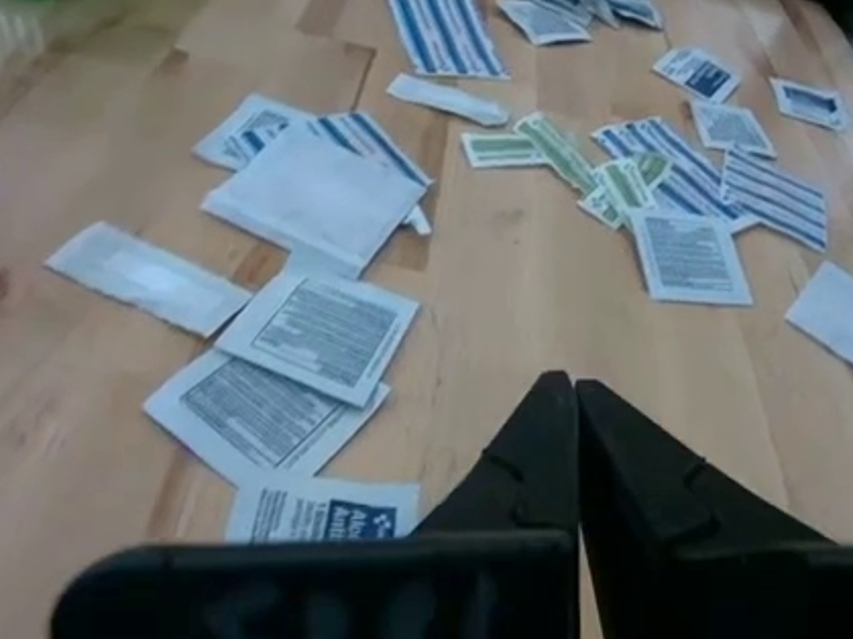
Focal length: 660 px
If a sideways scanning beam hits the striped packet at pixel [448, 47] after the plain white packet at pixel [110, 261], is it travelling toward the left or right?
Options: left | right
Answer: right
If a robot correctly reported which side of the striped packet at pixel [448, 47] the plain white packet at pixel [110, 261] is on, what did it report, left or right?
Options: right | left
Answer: left
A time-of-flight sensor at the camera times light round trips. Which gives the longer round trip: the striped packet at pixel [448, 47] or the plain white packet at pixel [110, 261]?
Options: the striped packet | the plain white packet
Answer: the striped packet
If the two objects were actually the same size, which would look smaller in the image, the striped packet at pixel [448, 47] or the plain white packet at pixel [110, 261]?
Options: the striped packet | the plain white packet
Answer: the striped packet
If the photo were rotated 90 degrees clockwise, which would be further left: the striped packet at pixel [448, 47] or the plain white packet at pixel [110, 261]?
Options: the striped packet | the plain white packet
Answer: the plain white packet
